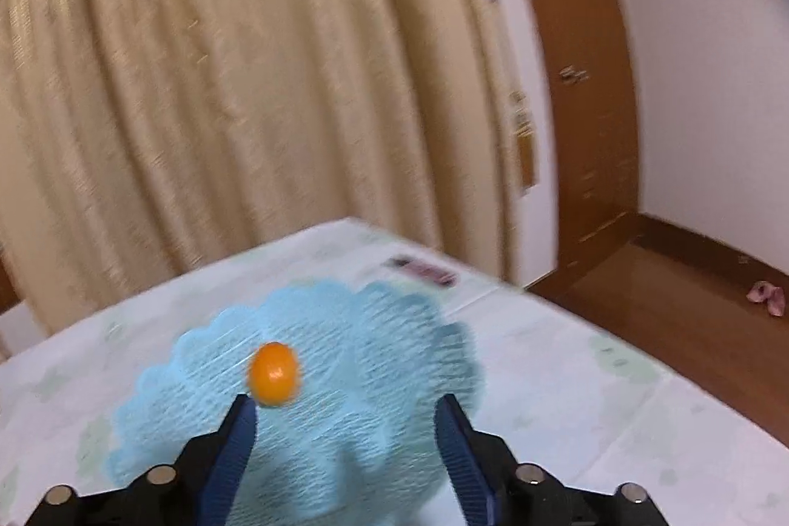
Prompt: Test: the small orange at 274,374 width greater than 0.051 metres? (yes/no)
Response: no

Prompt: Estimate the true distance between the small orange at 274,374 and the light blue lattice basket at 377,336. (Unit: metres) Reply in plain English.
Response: They're about 0.075 metres apart.

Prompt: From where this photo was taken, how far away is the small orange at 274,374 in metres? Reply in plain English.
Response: Estimated at 0.235 metres.

